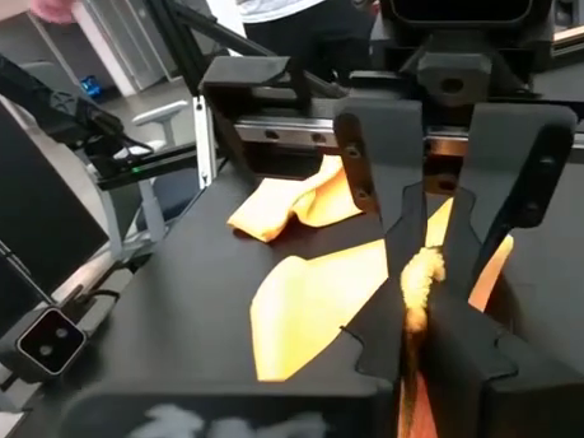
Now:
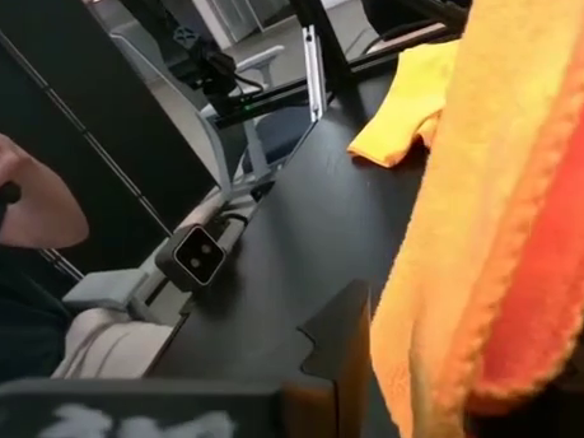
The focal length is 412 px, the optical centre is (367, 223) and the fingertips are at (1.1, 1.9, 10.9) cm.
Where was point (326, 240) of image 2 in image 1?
[199, 316]
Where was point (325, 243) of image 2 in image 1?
[197, 320]
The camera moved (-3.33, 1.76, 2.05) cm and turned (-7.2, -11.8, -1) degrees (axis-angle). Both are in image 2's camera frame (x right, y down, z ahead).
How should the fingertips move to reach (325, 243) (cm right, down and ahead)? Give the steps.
Same point in image 1: (197, 320)
Lens distortion: small
With the camera's turn undone = (197, 320) rotated by (7.2, 11.8, 1) degrees = (291, 260)
Shift in x = 291 − 325 = -34 px
Pixels from centre = 291 − 367 = -76 px
Depth = (focal length × move right − pixels from centre × move ahead) / shift = (412 × (-3.33) − (-76) × 2.05) / (-34) = (-1371.96 − (-155.8)) / (-34) = -1216.16 / (-34) = 35.8 cm
Right of the camera = (x − centre x) × depth / focal length = (325 − 367) × 35.8 / 412 = -3.6 cm
Down from the camera = (y − centre y) × depth / focal length = (243 − 223) × 35.8 / 412 = 1.7 cm
Offset = (right, down, depth) − fingertips = (-3.6, 1.7, 35.8) − (1.1, 1.9, 10.9) = (-4.7, -0.2, 24.9) cm
Between the fingers? no
